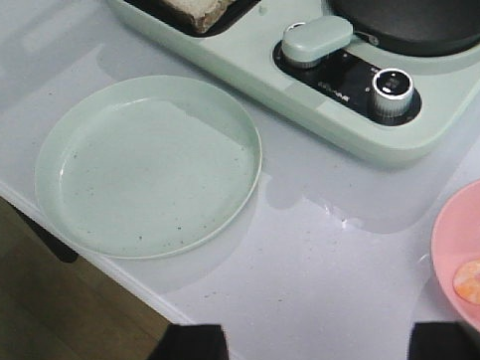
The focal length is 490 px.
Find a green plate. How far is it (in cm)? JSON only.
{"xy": [149, 164], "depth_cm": 42.6}
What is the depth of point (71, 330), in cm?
116.4
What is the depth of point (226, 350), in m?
0.111
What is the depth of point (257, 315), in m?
0.369
